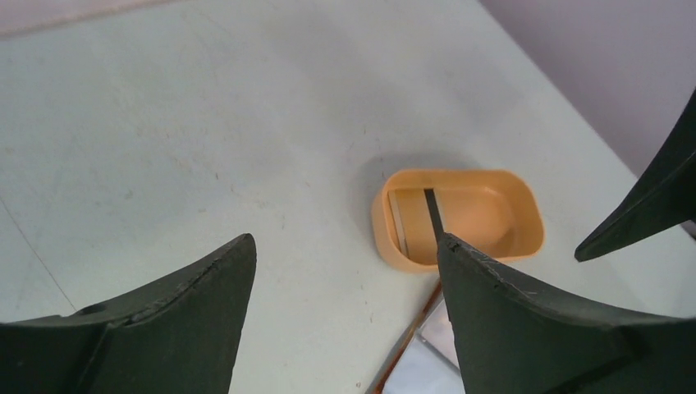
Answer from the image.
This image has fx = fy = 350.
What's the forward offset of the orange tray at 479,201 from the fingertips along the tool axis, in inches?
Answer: 7.3 inches
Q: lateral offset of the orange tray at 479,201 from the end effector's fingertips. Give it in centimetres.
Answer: 15.8 centimetres right
